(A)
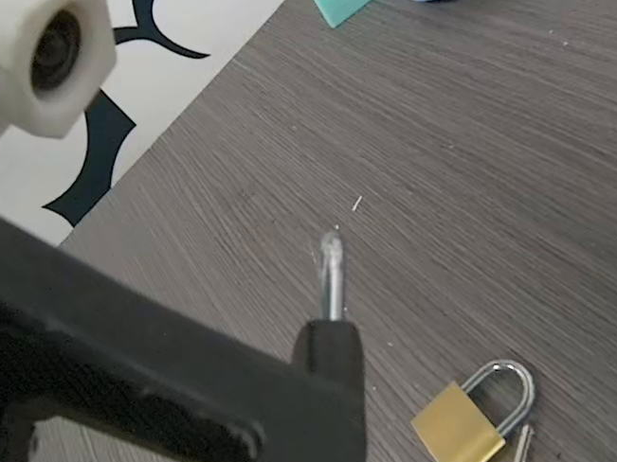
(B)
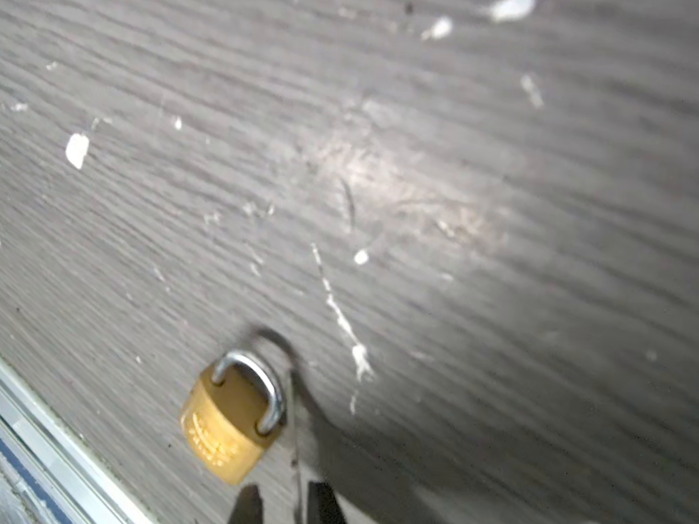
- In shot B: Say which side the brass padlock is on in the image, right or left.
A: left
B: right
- A
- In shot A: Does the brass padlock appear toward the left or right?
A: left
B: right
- B
